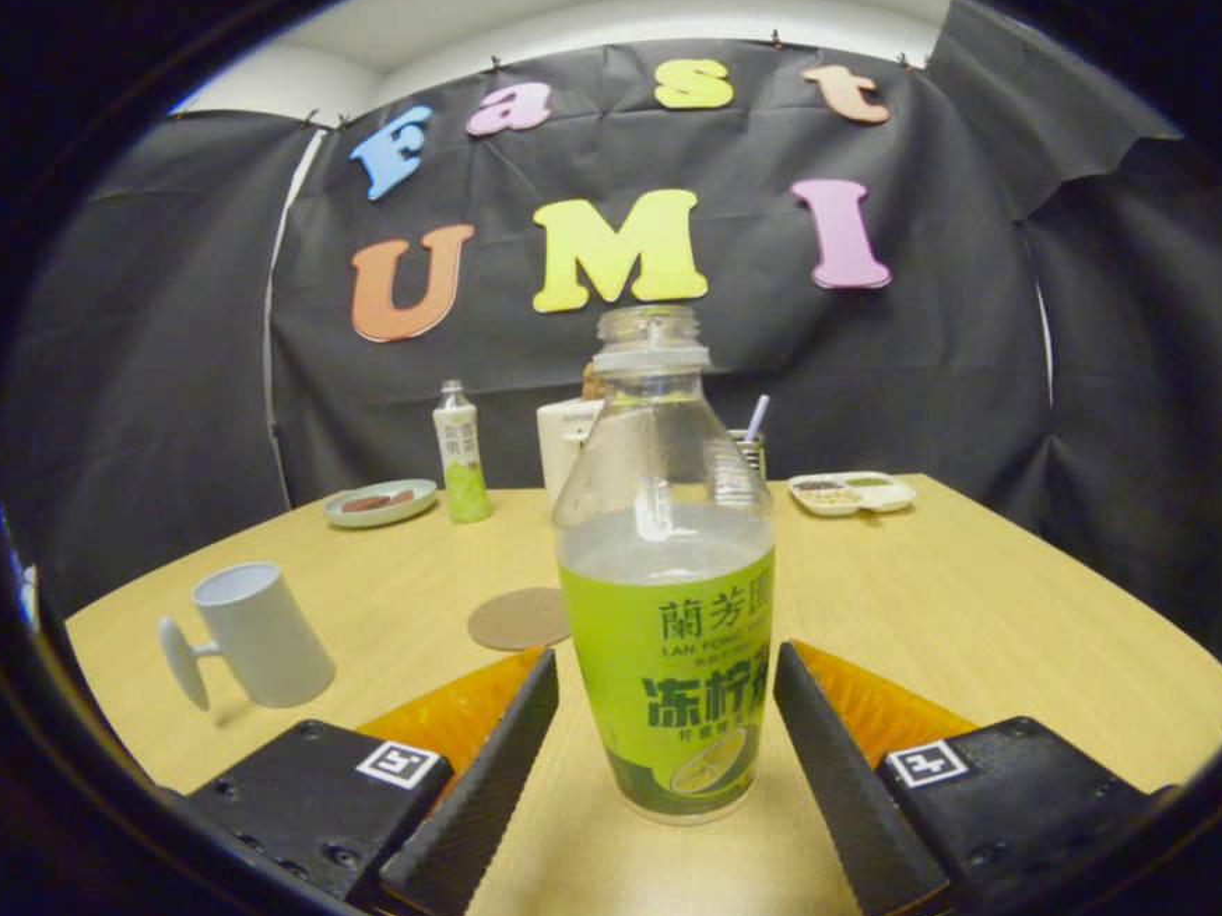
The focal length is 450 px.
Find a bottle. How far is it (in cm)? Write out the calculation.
Position in the image: (662, 512)
Endpoints: (559, 573), (774, 557)
Apparent span = √((774 - 559)² + (573 - 557)²) = 216 px
Actual span ≈ 5.8 cm
Distance from the camera = focal length × actual span / apparent span = 450 × 5.8 / 216 = 12.1 cm
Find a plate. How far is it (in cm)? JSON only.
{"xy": [351, 519], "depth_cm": 54.4}
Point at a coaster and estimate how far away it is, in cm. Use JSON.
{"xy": [519, 621], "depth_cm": 31.6}
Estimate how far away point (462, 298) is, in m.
0.753
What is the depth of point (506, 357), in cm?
77.2
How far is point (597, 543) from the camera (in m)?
0.114
